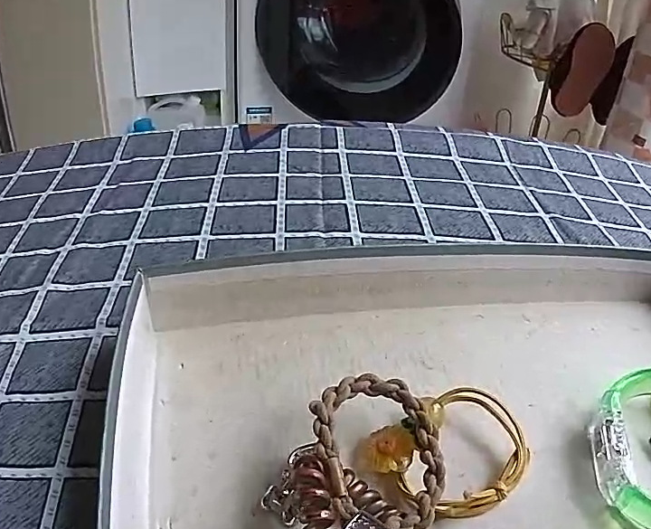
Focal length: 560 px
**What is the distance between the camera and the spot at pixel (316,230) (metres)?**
0.324

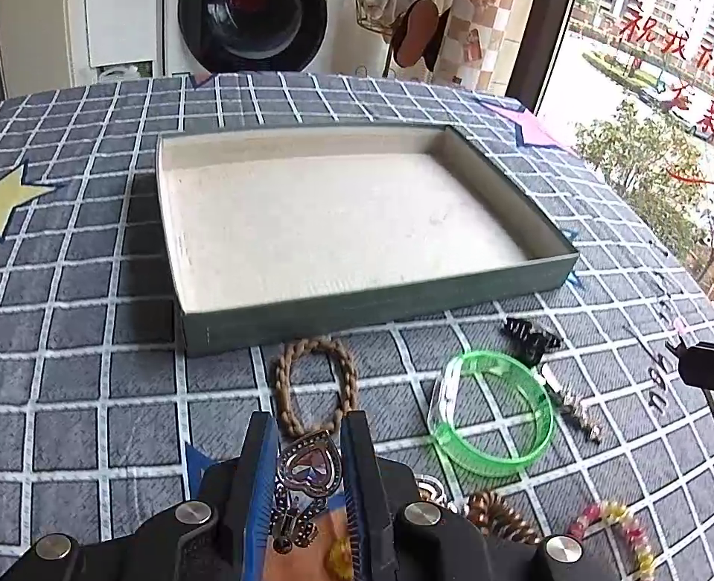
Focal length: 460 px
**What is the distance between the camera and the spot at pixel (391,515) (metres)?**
0.077

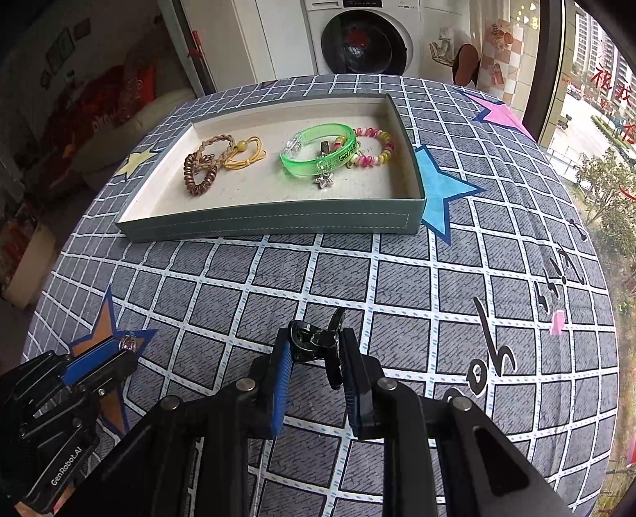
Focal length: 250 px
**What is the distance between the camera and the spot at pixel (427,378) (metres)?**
0.125

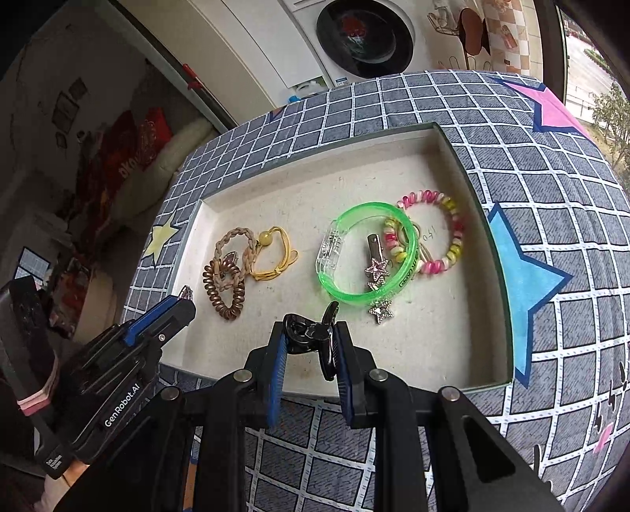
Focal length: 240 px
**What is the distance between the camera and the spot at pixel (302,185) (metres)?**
0.248

